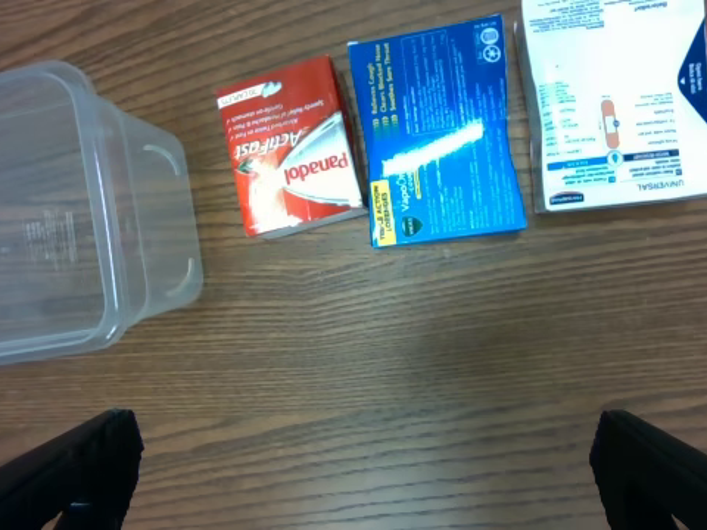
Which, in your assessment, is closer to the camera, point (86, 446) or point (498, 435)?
point (86, 446)

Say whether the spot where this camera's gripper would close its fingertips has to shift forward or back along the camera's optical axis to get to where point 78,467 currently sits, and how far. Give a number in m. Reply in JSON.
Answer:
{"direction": "back", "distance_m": 0.017}

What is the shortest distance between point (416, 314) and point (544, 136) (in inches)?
4.78

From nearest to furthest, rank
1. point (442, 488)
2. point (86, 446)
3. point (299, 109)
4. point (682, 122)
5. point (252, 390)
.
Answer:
point (86, 446), point (682, 122), point (299, 109), point (442, 488), point (252, 390)

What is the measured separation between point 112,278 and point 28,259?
0.18m

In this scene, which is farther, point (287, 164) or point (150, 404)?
point (150, 404)

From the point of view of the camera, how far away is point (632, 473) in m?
0.08

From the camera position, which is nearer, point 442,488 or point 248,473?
point 442,488

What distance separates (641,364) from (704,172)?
4.22 inches

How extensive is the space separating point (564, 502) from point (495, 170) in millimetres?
195

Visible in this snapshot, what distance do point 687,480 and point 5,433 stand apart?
0.42 m

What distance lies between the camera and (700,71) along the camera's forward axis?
0.713 feet

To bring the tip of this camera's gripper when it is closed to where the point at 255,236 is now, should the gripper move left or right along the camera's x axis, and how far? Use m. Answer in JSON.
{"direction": "left", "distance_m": 0.057}

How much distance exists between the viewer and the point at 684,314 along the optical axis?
25.6 centimetres

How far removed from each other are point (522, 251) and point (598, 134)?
7.5 centimetres

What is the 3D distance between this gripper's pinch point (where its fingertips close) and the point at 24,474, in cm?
5.5

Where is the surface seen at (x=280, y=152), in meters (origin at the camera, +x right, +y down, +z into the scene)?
(-0.041, -0.063, 0.268)

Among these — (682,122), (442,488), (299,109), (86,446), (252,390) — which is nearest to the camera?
(86,446)

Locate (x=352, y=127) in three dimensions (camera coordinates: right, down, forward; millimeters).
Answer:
(0, -81, 280)

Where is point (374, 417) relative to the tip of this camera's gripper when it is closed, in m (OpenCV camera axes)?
(0.012, 0.059, 0.199)

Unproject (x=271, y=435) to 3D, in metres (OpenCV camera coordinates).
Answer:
(-0.053, 0.110, 0.309)

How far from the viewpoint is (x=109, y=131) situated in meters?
0.23

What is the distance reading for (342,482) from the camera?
301 mm

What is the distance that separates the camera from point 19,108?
0.25m

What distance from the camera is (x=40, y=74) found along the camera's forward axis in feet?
0.69

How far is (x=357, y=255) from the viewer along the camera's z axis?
29.2cm

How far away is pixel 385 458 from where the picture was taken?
29.4cm
